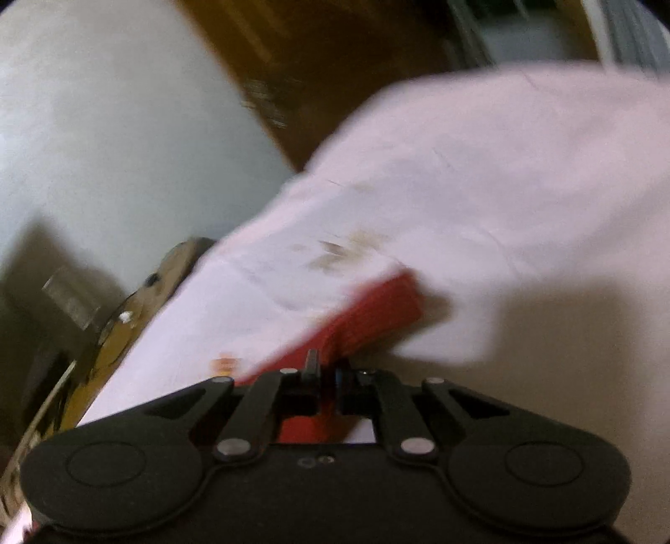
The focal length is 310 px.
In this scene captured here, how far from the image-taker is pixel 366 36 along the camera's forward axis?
35.78 inches

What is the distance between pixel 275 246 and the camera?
0.329m

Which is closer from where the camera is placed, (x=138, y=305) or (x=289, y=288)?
(x=289, y=288)

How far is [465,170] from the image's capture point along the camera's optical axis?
22.2cm

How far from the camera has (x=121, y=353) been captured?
0.693 meters

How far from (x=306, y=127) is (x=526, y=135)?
89.5cm

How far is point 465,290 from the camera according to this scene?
0.513ft

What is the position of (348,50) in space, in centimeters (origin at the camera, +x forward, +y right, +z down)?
(90.1, 5.7, -88.0)

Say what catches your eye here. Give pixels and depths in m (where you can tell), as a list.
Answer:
- red garment (369, 318)
- white sheet (482, 175): 0.206 m
- pale wall (105, 125): 0.723 m

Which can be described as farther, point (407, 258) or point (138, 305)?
point (138, 305)

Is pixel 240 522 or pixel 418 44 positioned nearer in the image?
pixel 240 522

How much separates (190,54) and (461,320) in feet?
3.926

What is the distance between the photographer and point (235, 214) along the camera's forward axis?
106.6 cm

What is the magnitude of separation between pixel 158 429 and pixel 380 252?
0.189 metres

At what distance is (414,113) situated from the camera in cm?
34.5

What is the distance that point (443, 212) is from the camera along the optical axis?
20.9 cm

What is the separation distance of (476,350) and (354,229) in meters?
0.161

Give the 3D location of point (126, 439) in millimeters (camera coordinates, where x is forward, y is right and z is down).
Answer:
(50, -45, 33)
